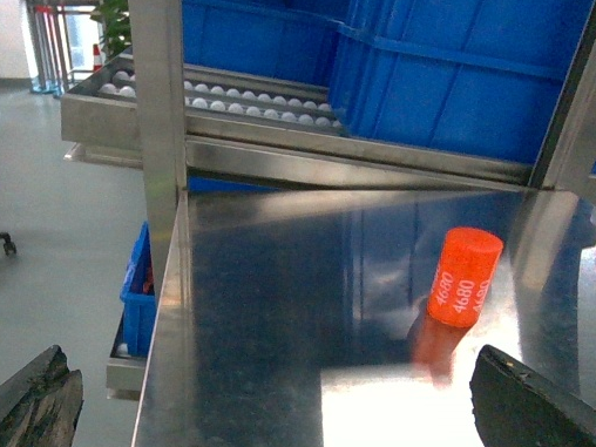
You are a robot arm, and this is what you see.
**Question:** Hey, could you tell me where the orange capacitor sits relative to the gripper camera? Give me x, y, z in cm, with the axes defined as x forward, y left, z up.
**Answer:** (40.0, -20.6, 0.4)

